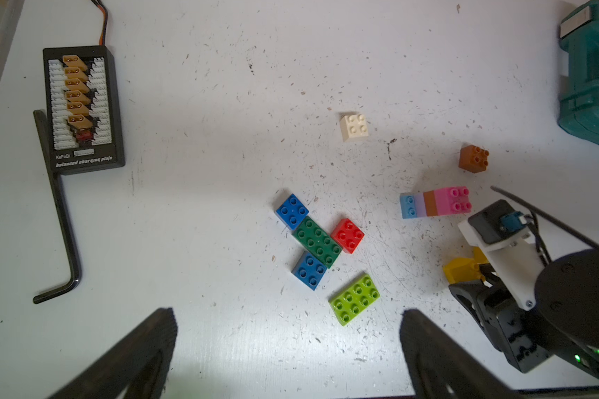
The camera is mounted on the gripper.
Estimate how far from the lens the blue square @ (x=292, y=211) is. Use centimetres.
Looks like 29.7 centimetres.

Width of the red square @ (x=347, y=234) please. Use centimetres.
About 3.6 centimetres, judging by the image.

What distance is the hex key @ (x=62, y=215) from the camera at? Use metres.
Roughly 0.263 metres.

